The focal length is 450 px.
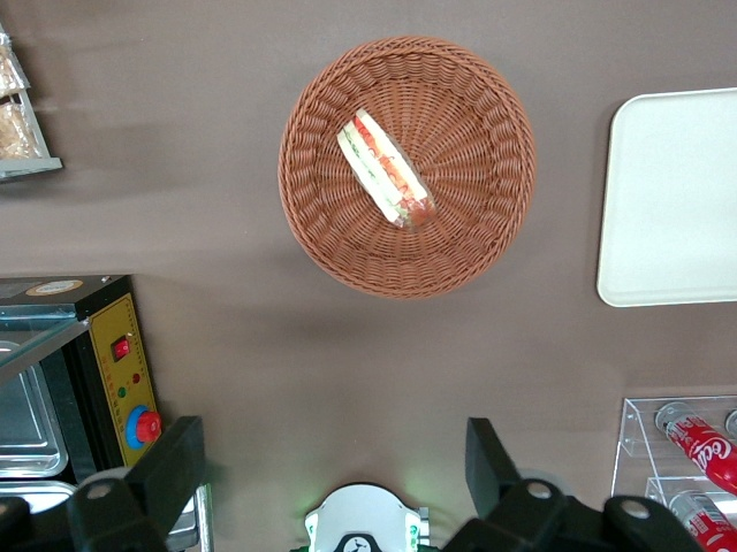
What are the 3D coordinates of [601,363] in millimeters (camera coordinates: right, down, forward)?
(328, 117, 634)

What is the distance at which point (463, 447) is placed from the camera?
687mm

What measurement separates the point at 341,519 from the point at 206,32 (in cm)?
67.5

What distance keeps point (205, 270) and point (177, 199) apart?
10.1 cm

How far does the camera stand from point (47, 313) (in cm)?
51.1

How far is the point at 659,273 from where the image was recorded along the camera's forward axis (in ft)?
1.93

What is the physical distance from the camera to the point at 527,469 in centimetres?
69.3

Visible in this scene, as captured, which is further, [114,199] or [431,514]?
[431,514]

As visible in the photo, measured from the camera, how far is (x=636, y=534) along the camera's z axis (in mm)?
88

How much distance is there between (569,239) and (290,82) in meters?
0.40

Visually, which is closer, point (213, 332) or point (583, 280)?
point (583, 280)

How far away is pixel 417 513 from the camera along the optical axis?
2.355ft

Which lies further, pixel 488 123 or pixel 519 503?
pixel 488 123

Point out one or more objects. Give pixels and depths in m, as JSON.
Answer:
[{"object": "basket", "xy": [334, 242], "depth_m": 0.568}, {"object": "sandwich", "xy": [386, 170], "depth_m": 0.464}, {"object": "tray", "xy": [674, 197], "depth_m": 0.559}]

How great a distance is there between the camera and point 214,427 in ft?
2.27

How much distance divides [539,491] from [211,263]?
574mm

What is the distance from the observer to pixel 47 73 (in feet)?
1.78

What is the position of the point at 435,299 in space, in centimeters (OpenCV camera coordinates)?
(8.8, 2.4, 61.3)
